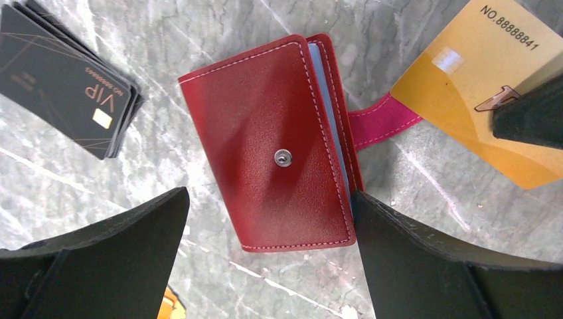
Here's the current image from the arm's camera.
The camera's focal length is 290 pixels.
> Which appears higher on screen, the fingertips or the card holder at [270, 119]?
the card holder at [270, 119]
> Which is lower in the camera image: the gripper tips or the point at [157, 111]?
the gripper tips
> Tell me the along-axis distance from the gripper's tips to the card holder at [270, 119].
~1.7 centimetres
